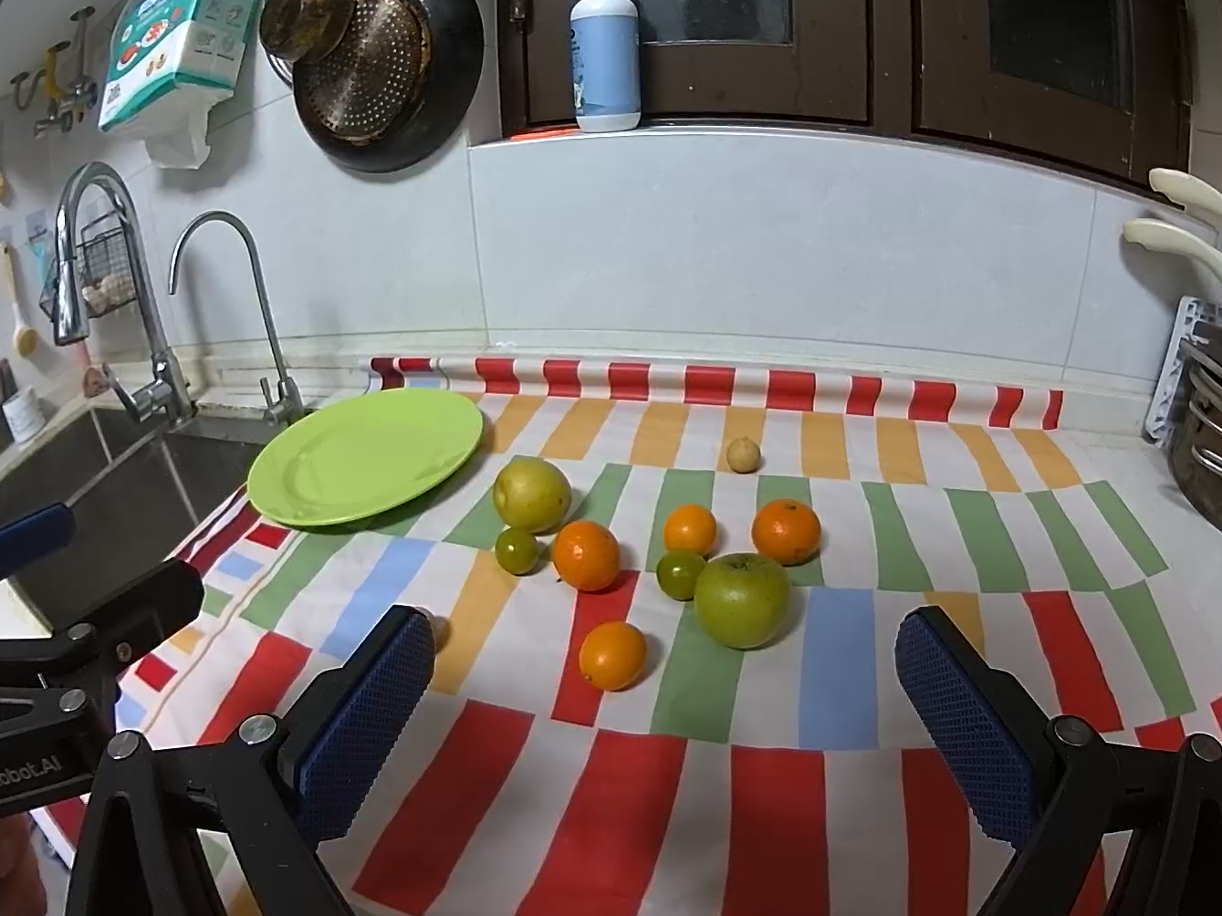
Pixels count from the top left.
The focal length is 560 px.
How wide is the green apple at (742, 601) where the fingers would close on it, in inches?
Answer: 1.9 inches
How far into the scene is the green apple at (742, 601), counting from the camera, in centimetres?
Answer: 26.3 centimetres
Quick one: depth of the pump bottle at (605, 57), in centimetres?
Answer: 40.7 centimetres
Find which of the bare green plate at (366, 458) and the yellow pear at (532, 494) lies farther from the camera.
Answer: The bare green plate
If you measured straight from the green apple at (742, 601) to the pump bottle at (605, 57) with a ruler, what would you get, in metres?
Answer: 0.447 metres
